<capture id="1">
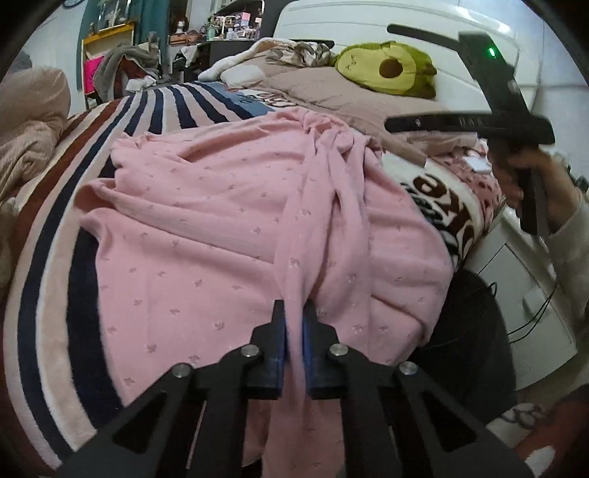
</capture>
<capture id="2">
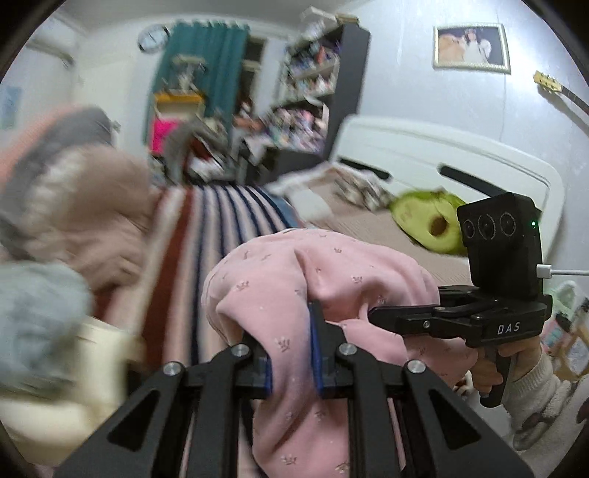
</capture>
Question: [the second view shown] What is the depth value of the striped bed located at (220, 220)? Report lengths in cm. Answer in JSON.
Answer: {"estimate_cm": 88.2}

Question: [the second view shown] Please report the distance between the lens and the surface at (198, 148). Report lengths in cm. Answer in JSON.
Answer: {"estimate_cm": 171.6}

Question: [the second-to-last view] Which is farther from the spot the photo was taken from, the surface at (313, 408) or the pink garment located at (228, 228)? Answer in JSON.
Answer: {"estimate": "pink garment located at (228, 228)"}

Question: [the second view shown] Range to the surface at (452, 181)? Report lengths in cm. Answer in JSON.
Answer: {"estimate_cm": 77.2}

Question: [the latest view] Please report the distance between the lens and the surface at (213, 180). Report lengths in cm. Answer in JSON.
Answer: {"estimate_cm": 182.1}

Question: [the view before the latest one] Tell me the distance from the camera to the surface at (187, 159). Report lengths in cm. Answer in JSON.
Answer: {"estimate_cm": 23.0}

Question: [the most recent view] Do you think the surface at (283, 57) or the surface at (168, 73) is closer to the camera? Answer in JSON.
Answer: {"estimate": "surface at (168, 73)"}

